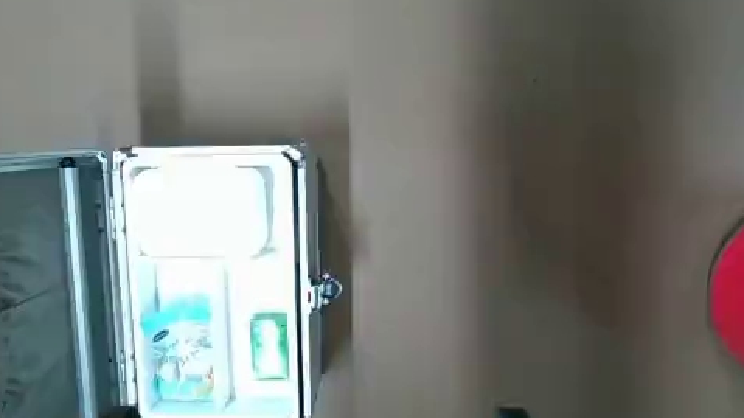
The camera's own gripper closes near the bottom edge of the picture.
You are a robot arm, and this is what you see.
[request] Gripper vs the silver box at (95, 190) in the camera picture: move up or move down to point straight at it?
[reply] up
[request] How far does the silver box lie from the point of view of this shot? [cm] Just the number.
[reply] 50.2
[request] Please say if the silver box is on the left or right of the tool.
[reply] left
